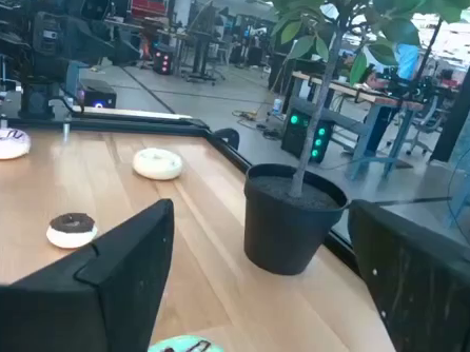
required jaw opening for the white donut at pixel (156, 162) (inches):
3.3
